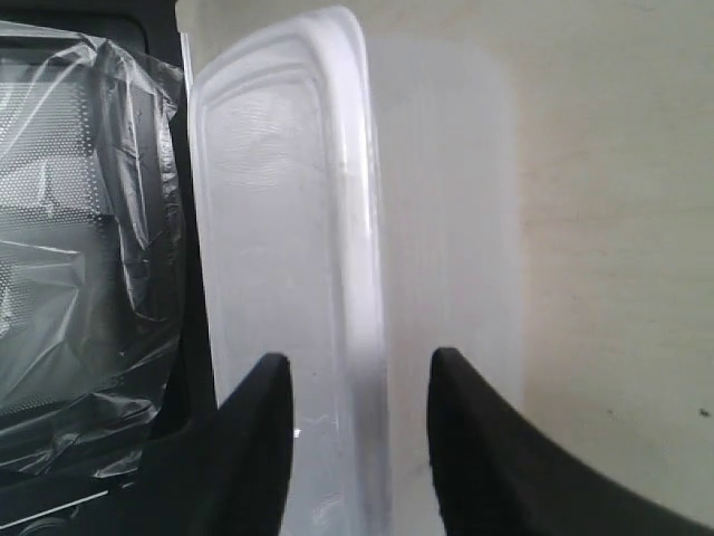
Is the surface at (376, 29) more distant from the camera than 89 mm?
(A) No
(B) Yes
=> (B)
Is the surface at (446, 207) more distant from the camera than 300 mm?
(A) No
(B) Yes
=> (A)
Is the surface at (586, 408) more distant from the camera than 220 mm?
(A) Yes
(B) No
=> (B)
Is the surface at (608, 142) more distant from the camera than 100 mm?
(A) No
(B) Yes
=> (B)
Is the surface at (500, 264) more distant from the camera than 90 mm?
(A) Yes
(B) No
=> (A)
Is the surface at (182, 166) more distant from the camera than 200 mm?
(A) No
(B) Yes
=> (B)
